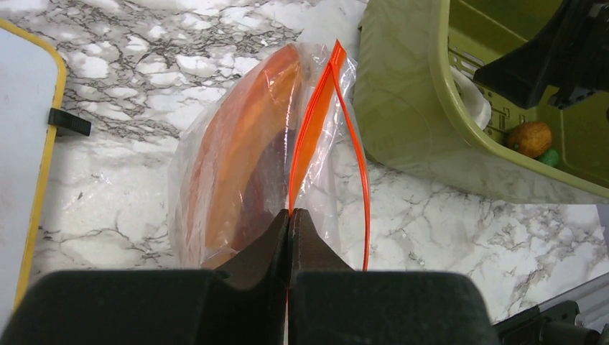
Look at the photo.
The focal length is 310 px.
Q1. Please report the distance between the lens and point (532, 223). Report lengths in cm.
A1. 51.2 cm from the camera.

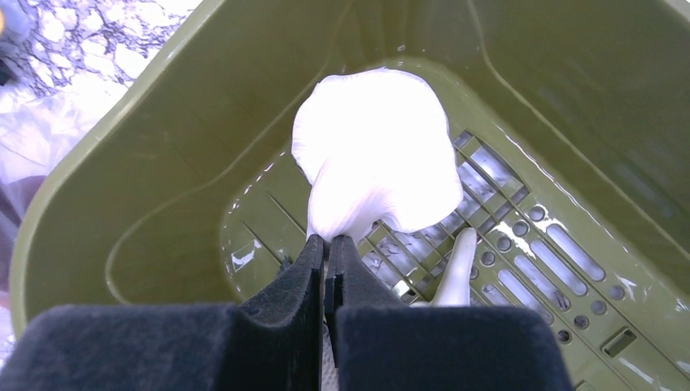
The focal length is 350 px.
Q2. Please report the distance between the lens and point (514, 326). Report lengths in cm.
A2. 3.3 cm from the camera.

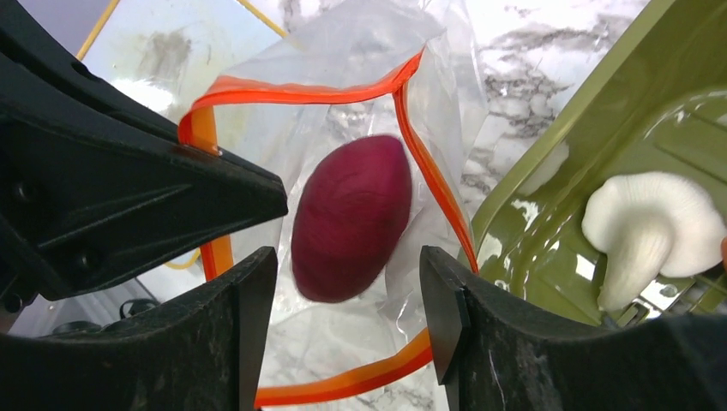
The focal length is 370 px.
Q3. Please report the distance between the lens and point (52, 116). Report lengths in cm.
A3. 10.1 cm from the camera.

